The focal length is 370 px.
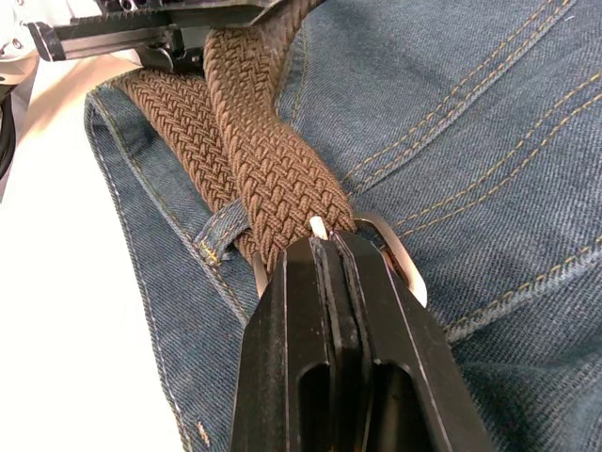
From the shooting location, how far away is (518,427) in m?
0.071

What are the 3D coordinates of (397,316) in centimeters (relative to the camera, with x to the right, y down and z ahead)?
(1.6, 1.6, 6.3)

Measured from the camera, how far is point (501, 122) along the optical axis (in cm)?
11.5

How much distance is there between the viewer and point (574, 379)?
0.232 feet

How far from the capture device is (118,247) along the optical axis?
0.168 m

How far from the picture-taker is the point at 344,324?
6.2 cm

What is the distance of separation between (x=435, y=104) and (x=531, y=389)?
0.093 meters

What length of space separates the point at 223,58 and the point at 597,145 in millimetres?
118

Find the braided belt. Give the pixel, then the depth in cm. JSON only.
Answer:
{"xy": [268, 160], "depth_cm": 11.1}

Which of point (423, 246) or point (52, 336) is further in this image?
point (52, 336)

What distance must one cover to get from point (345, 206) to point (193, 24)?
0.095m

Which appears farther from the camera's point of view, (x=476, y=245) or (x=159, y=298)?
(x=159, y=298)

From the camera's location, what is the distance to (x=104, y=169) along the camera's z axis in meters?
0.184

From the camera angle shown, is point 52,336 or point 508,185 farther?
point 52,336

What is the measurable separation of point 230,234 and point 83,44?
3.33 inches

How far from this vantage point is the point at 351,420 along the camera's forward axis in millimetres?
62

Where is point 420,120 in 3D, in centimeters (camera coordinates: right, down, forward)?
(4.2, -3.6, 12.8)

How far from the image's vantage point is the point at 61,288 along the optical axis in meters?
0.175
